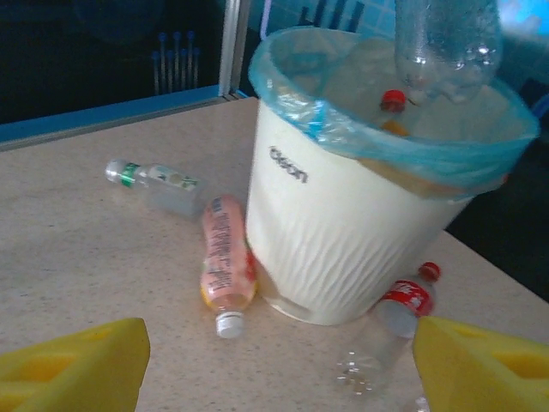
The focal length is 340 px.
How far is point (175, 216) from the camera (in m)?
0.54
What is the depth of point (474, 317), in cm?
51.5
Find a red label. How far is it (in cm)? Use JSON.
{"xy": [407, 292], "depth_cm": 44.7}
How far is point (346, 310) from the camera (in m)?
0.42
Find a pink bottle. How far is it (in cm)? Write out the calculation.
Pixel: (227, 282)
Opposite edges: (204, 266), (253, 266)
Apparent size = 253 − 204 = 49 px
Real size ≈ 6.2 cm
Depth = focal length × real size ÷ apparent size = 340 × 6.2 ÷ 49 = 43.0 cm
